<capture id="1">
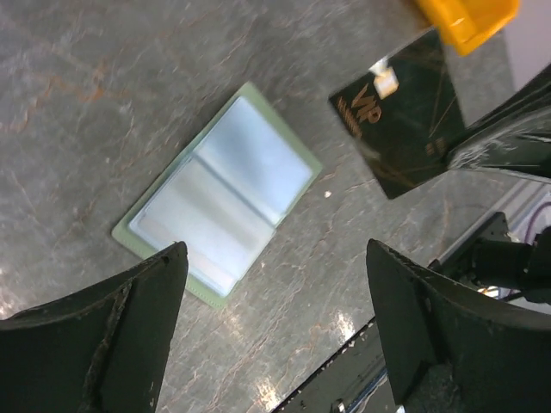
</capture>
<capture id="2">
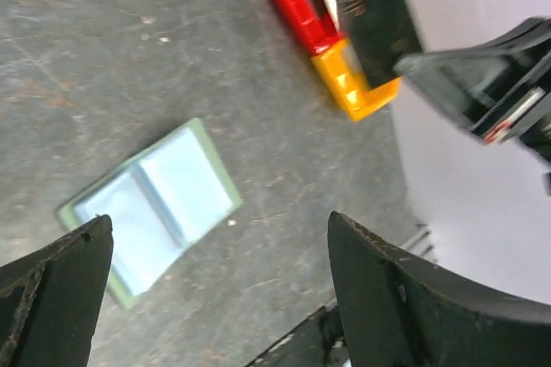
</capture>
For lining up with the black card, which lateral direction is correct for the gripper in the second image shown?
right
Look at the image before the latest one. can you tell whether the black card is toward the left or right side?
right
